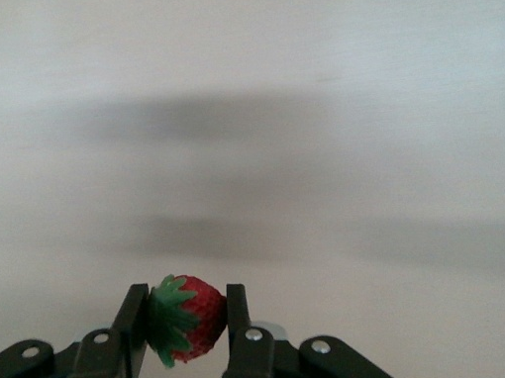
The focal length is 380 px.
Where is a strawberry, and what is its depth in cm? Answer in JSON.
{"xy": [186, 307], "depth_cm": 13.2}
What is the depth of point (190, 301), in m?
0.133
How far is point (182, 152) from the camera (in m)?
0.270
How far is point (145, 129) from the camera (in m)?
0.274
